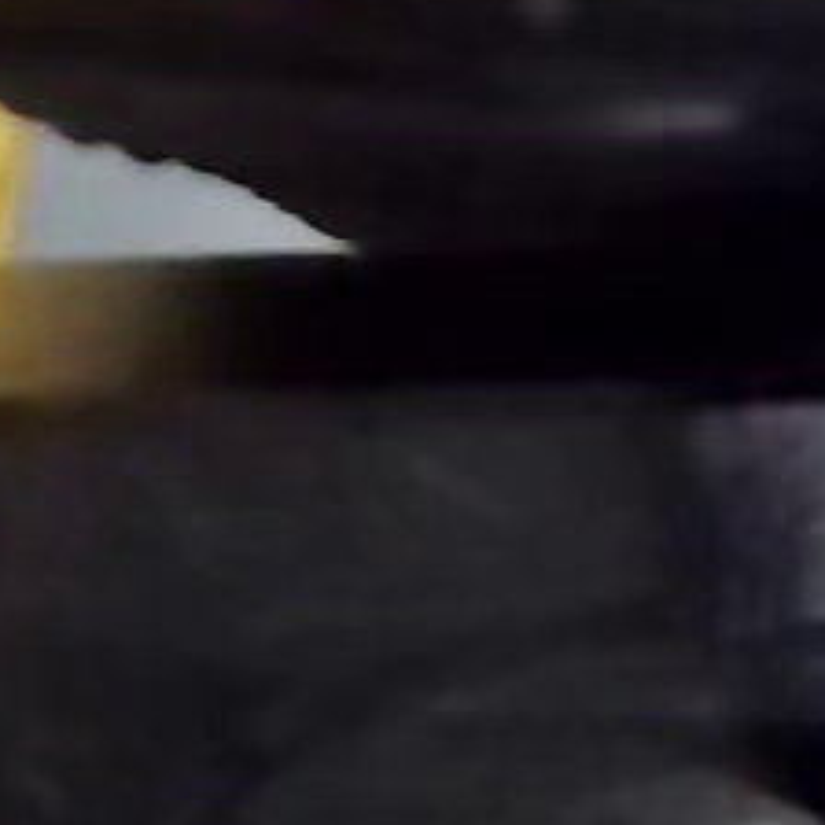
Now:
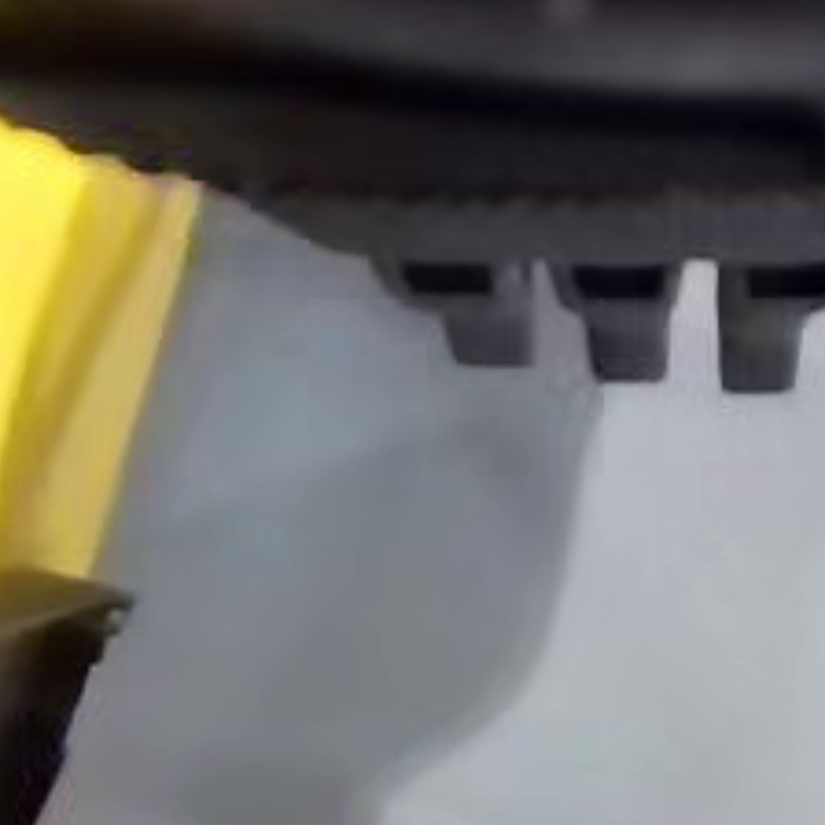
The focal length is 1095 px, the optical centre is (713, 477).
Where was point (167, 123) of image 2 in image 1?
on the gripper
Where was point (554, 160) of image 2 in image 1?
on the gripper
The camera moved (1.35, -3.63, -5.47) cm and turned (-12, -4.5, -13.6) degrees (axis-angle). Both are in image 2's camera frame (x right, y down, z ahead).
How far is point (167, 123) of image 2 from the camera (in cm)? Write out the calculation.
Match in image 1: it moves with the camera, so can't triangulate
Depth by eye ≈ 6.1 cm
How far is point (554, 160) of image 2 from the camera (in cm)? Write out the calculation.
Match in image 1: it moves with the camera, so can't triangulate
Depth by eye ≈ 6.2 cm
